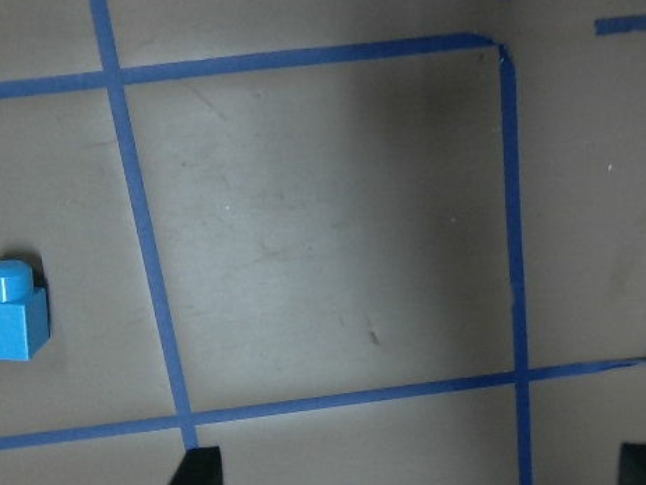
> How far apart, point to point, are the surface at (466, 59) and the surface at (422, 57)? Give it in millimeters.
Close to 26 mm.
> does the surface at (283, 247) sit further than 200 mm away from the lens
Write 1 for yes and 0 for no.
1
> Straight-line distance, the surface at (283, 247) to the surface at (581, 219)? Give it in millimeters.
Estimated: 188 mm.
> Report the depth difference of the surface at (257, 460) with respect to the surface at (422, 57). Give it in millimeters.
89 mm, approximately.
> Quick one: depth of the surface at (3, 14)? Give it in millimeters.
Depth: 348 mm.
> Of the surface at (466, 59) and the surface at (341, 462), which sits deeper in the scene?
The surface at (341, 462) is deeper.
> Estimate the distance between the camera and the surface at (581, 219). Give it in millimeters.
Depth: 399 mm.
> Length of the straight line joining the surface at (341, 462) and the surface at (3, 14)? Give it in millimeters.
Close to 343 mm.
